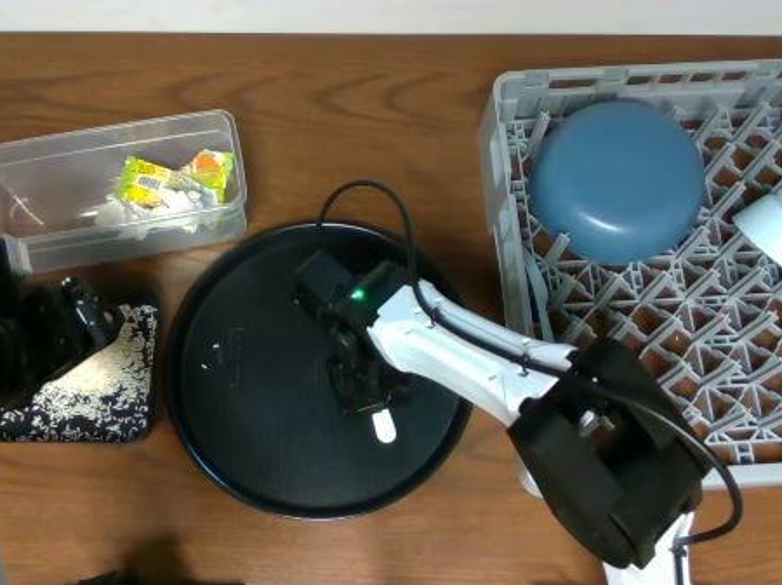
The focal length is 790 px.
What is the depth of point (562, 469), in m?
0.47
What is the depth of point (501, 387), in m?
0.52
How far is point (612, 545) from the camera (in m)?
0.49
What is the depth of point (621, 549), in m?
0.48
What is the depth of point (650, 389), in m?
0.49
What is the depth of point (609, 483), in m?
0.48
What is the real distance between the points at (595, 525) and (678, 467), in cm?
6.6
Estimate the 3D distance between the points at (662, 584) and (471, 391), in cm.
20.0
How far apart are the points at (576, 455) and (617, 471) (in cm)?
4.5
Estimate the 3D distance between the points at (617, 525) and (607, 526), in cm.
0.7
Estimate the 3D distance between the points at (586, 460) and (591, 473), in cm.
0.8
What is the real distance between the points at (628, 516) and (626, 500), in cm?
0.9
